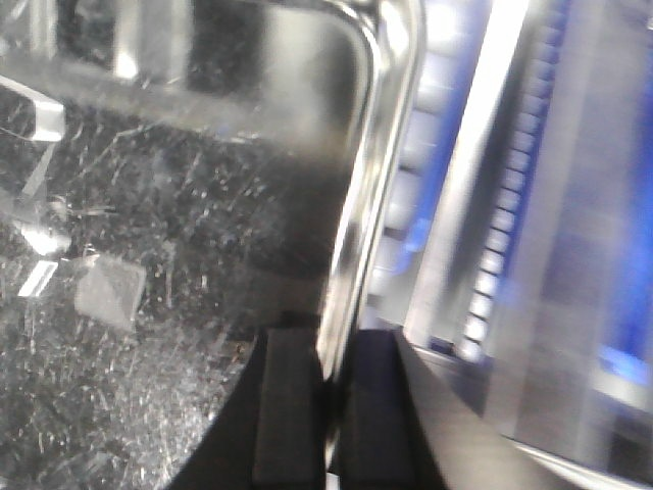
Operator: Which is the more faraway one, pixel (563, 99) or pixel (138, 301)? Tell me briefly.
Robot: It's pixel (563, 99).
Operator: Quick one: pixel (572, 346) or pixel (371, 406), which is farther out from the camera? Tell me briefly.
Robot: Pixel (572, 346).
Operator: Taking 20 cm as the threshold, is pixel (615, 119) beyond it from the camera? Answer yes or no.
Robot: yes
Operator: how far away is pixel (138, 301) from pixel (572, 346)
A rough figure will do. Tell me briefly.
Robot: About 18 cm, straight-line.
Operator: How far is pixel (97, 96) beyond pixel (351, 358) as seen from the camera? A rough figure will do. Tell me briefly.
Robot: 7 cm behind.
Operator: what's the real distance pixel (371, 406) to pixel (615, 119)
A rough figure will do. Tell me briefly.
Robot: Straight line: 22 cm.
